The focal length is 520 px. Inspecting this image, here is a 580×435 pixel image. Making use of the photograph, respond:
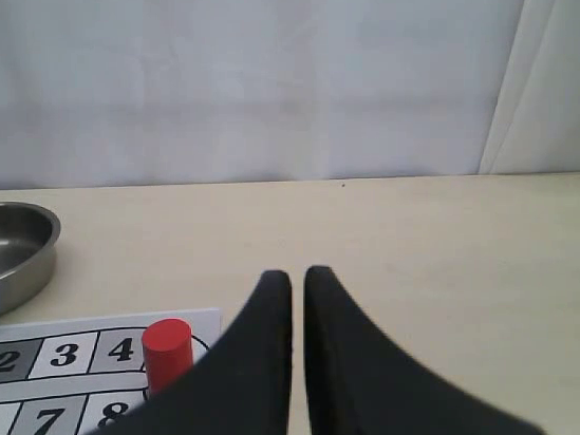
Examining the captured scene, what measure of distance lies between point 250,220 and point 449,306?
25.5 cm

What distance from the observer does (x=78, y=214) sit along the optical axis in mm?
646

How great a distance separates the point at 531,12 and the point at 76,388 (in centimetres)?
65.5

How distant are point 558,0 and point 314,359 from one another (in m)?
0.707

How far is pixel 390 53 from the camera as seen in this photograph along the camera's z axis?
0.668 metres

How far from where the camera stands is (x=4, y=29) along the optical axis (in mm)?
613

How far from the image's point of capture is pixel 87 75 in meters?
0.649

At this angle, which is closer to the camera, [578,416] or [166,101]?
[578,416]

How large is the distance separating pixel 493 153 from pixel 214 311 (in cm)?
48.4

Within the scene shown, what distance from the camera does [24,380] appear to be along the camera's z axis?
15.97 inches

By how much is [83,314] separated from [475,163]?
1.842ft

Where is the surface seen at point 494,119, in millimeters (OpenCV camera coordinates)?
(283, -135, 724)

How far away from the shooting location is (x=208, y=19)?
0.627 meters

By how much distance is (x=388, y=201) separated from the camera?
27.09 inches

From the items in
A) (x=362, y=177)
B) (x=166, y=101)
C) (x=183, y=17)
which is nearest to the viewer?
(x=183, y=17)

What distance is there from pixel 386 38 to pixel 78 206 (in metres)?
0.449

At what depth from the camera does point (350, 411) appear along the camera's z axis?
6.3cm

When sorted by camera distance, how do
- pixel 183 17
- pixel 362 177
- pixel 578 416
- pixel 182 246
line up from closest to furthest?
1. pixel 578 416
2. pixel 182 246
3. pixel 183 17
4. pixel 362 177

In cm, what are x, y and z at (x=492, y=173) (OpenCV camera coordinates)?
(29.5, -6.4, 76.7)

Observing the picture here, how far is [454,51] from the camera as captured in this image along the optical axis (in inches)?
26.54

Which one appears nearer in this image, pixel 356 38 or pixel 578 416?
pixel 578 416

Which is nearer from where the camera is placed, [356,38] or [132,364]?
[132,364]

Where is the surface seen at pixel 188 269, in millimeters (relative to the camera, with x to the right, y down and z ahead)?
(-105, 54, 539)
